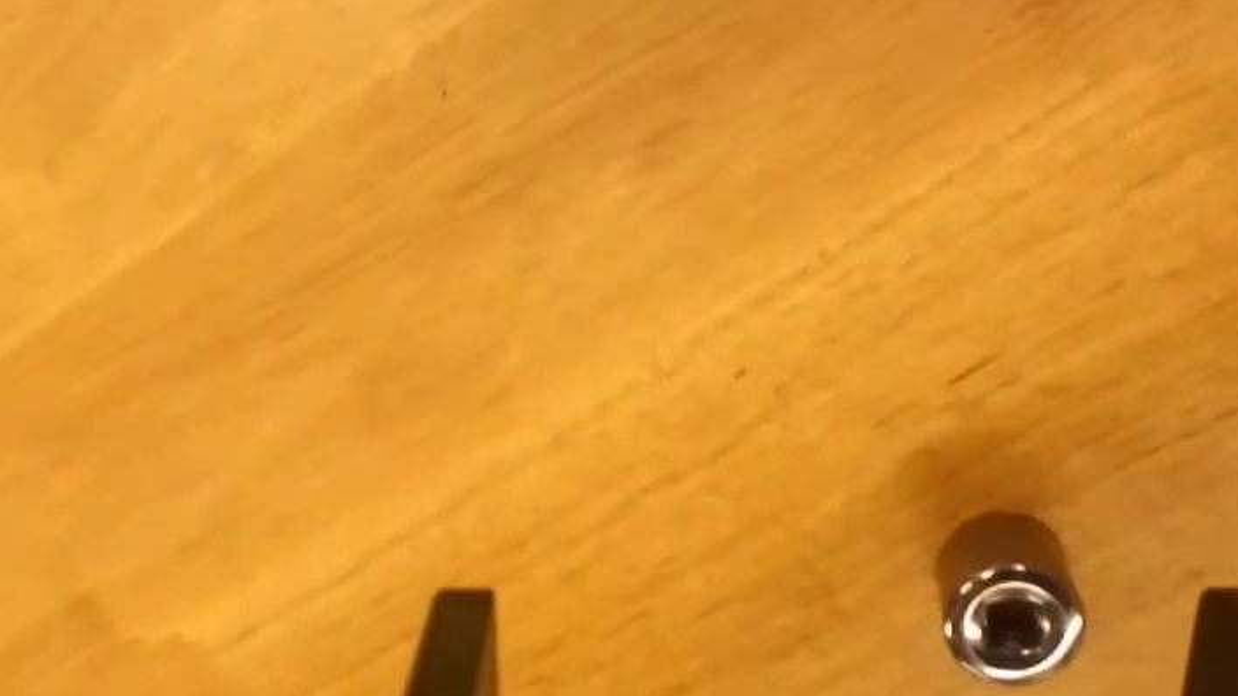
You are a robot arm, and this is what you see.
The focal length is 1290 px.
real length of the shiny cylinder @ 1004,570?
3.6 cm
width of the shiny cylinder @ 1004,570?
2.5 cm
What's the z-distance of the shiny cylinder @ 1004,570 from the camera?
25.5 cm
